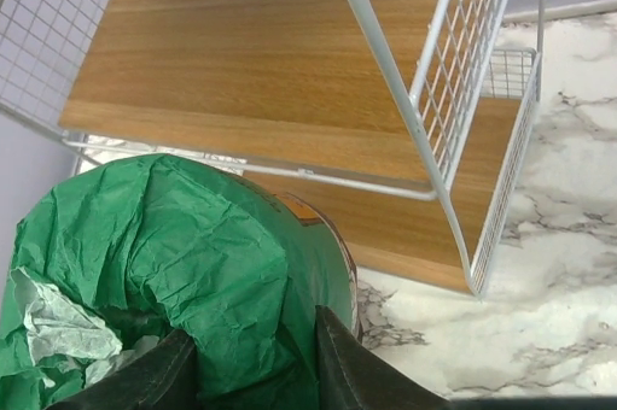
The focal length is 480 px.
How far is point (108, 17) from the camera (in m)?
0.362
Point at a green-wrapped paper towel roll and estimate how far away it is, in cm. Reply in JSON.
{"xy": [145, 246], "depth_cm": 12.1}
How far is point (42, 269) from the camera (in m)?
0.126
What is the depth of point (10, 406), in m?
0.136
